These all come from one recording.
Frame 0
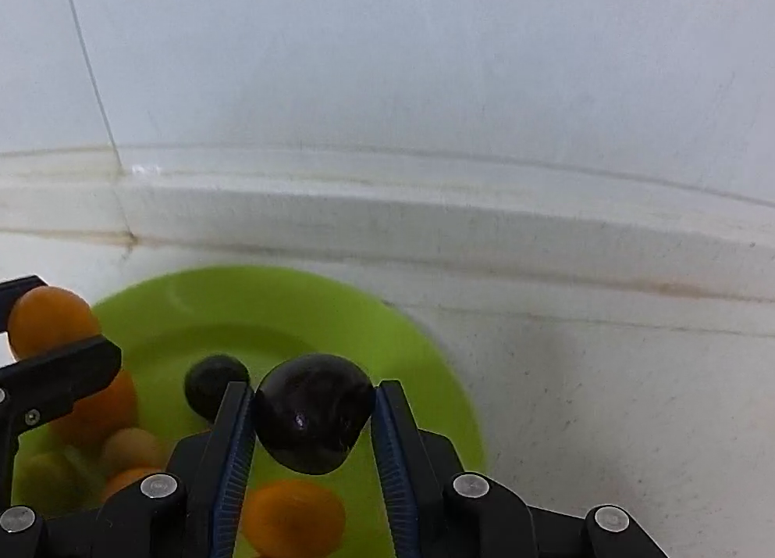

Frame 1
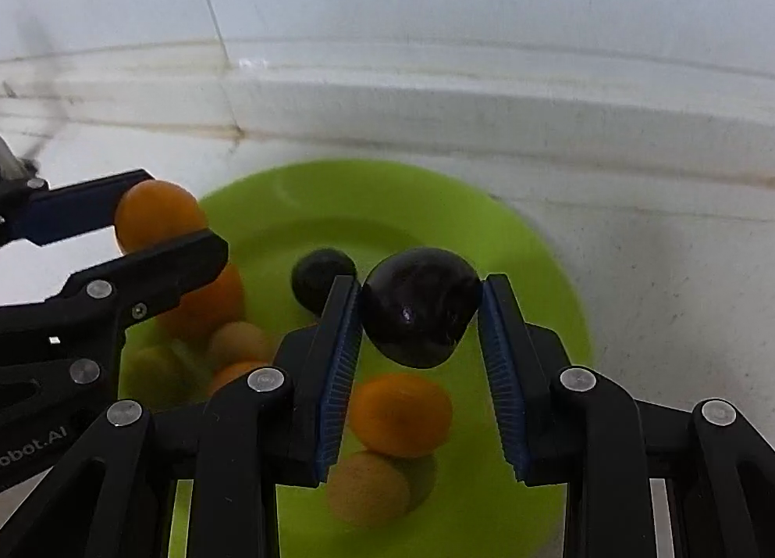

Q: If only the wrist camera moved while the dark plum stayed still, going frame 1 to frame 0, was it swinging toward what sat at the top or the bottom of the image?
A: The top.
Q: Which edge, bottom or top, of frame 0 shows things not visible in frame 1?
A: Top.
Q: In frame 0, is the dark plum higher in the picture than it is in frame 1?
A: No.
